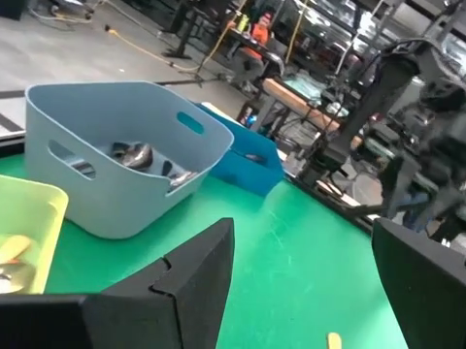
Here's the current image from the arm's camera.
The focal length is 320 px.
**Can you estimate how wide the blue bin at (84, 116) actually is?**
26.3 cm

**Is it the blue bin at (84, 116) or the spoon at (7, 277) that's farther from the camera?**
The blue bin

